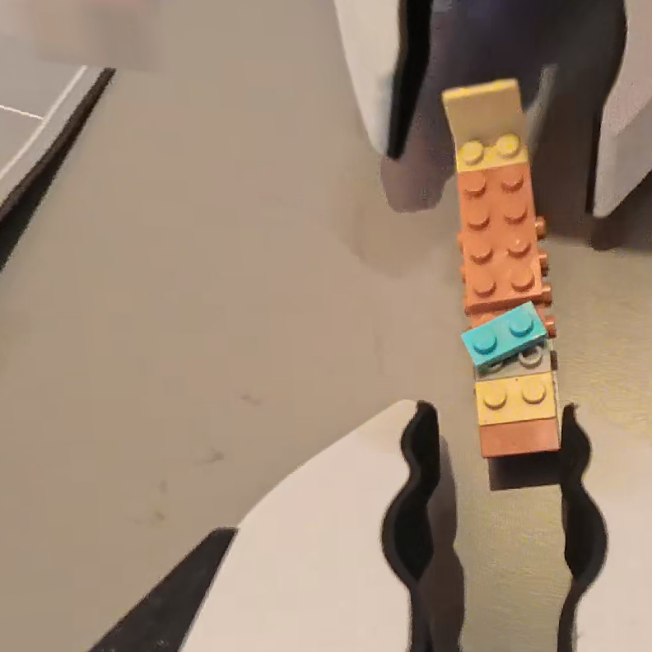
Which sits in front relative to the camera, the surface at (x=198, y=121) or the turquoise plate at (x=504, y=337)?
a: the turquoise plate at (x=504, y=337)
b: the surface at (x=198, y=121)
a
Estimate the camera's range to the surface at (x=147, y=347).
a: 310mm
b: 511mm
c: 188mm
c
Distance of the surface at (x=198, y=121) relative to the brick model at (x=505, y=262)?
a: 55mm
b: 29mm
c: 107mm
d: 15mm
c
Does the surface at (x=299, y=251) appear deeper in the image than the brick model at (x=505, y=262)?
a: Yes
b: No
a
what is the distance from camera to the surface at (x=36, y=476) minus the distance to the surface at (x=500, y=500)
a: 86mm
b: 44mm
b
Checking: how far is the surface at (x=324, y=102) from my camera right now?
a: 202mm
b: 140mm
a
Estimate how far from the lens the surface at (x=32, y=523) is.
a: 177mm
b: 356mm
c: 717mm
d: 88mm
a
